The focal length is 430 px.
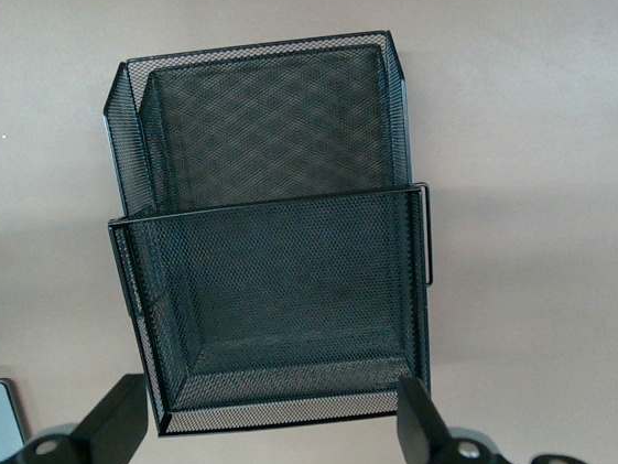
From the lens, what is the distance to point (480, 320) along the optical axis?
1.701 feet

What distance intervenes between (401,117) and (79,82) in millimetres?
346

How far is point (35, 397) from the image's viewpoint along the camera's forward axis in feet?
1.766

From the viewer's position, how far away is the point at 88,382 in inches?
21.02

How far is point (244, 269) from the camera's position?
49.9 cm

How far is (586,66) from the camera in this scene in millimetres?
455

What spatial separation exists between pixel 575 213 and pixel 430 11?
280 millimetres

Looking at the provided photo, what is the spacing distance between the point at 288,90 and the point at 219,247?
19.1 cm

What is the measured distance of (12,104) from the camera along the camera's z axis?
458 millimetres

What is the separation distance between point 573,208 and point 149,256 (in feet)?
1.517

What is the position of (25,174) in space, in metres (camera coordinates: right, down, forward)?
(-0.321, -0.065, 0.475)

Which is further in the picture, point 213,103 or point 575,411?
point 575,411

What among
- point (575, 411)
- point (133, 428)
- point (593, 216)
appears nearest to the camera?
point (133, 428)

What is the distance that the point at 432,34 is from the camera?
44.7 cm

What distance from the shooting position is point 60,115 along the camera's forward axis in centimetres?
46.1

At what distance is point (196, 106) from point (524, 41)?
0.357 m

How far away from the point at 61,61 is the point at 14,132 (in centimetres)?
9.6

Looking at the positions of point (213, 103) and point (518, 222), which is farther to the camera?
point (518, 222)

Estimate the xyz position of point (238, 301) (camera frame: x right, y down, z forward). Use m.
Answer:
(-0.084, 0.083, 0.507)

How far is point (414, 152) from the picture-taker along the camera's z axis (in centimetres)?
47.4

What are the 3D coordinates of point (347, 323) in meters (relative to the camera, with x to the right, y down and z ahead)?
(0.046, 0.110, 0.512)

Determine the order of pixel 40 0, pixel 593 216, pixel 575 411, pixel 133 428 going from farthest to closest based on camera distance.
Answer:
1. pixel 575 411
2. pixel 593 216
3. pixel 40 0
4. pixel 133 428

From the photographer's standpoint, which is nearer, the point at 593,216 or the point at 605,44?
the point at 605,44
